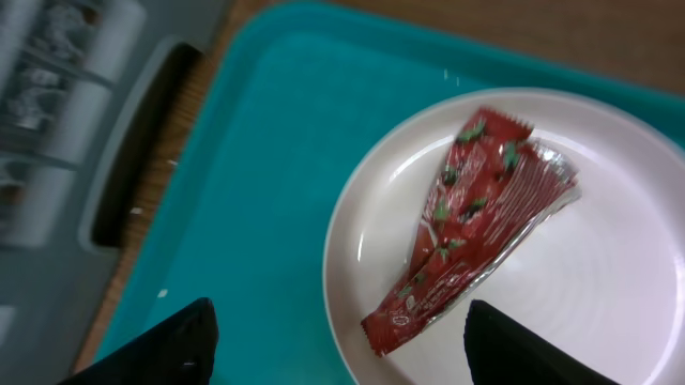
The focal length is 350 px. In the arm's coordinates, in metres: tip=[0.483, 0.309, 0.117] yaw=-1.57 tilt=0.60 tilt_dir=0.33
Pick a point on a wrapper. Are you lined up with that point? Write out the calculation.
Wrapper: at (505, 181)
Where the gripper would land if lowered straight down: (380, 277)
Error right in the image ≈ 0.065 m
Error up in the image ≈ 0.051 m
Image right, in the arm's axes = (cos(yaw), sin(yaw)) = (cos(-1.57), sin(-1.57)) = (0.001, -1.000)
Image up, in the arm's axes = (-sin(yaw), cos(yaw)) = (1.000, 0.001)
Move = error right × image right + error up × image up = 0.065 × (0.001, -1.000) + 0.051 × (1.000, 0.001) = (0.051, -0.065) m
New position = tip + move = (0.483, 0.309) + (0.051, -0.065) = (0.534, 0.244) m
Length of the move = √(0.051² + (-0.065)²) = 0.083 m
Lined up (within 0.02 m)? 0.083 ≥ 0.02, so no
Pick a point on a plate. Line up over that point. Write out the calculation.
Plate: at (585, 283)
Where the gripper would land if lowered straight down: (380, 277)
Error right in the image ≈ 0.104 m
Error up in the image ≈ -0.001 m
Image right, in the arm's axes = (cos(yaw), sin(yaw)) = (cos(-1.57), sin(-1.57)) = (0.001, -1.000)
Image up, in the arm's axes = (-sin(yaw), cos(yaw)) = (1.000, 0.001)
Move = error right × image right + error up × image up = 0.104 × (0.001, -1.000) + (-0.001) × (1.000, 0.001) = (-0.001, -0.104) m
New position = tip + move = (0.483, 0.309) + (-0.001, -0.104) = (0.482, 0.205) m
Length of the move = √((-0.001)² + (-0.104)²) = 0.104 m
Already lined up (within 0.02 m)? 0.104 ≥ 0.02, so no
